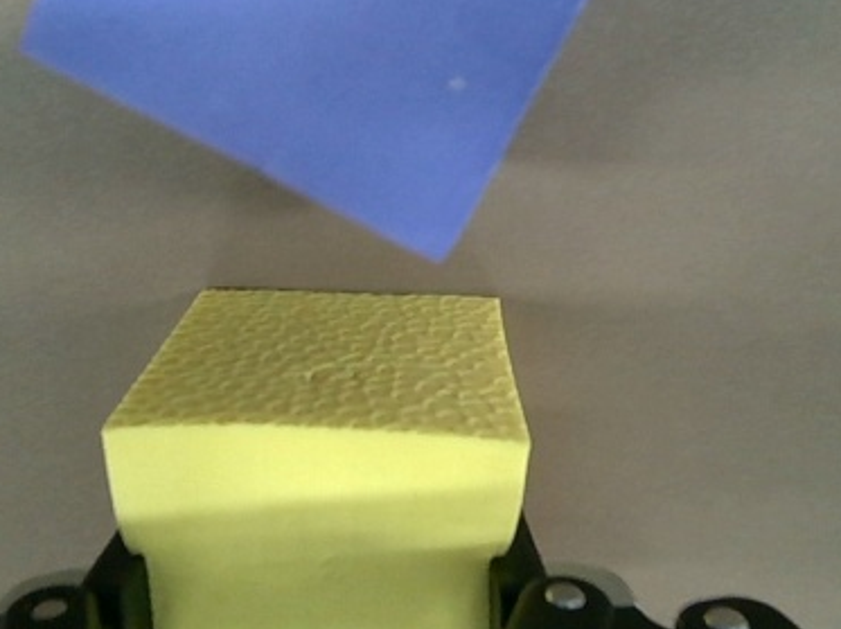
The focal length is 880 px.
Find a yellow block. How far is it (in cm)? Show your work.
Location: (319, 449)
Edge pixels: (116, 514), (519, 514)
Size in the image = 519 - 116 = 403 px
True size: about 5.5 cm
Depth = focal length * true size / size in the image = 880 * 5.5 / 403 = 12.0 cm
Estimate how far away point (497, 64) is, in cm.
10.3
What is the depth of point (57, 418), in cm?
18.7
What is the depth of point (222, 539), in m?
0.118
